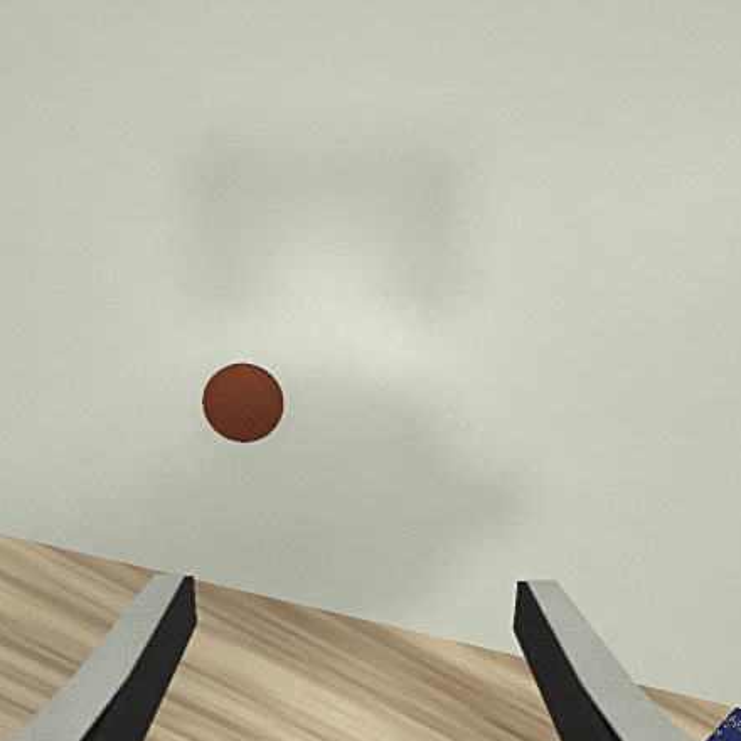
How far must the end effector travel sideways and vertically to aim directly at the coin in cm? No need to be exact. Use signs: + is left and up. [3, 3]
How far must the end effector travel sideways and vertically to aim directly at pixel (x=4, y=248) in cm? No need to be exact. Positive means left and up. [9, 7]
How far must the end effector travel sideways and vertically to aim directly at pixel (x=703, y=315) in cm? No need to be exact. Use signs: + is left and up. [-10, 5]
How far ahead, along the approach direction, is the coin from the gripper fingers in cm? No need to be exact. 5
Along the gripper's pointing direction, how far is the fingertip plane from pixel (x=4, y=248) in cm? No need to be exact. 5
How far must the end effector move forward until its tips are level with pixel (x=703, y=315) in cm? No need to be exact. 6
